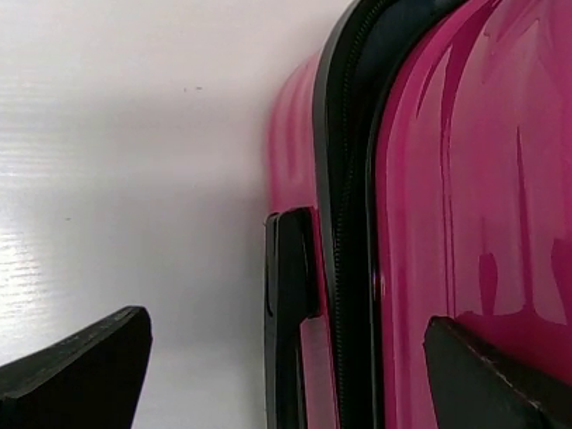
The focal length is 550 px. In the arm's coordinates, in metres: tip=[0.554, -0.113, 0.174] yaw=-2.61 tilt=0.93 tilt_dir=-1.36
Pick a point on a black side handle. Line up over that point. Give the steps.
Black side handle: pixel (290, 280)
Where the gripper would land: (185, 287)
Gap right in the image ≈ 0.032 m
Gap up in the image ≈ 0.007 m
Image right, in the arm's axes = (cos(yaw), sin(yaw)) = (cos(-2.61), sin(-2.61)) = (-0.862, -0.507)
Image up, in the arm's axes = (-sin(yaw), cos(yaw)) = (0.507, -0.862)
Move = gap right * image right + gap up * image up = 0.032 * (-0.862, -0.507) + 0.007 * (0.507, -0.862) = (-0.024, -0.022) m
New position = tip + move = (0.554, -0.113) + (-0.024, -0.022) = (0.530, -0.135) m
Length of the move = sqrt((-0.024)^2 + (-0.022)^2) = 0.033 m
Already lined up (within 0.02 m)? 0.033 >= 0.02, so no
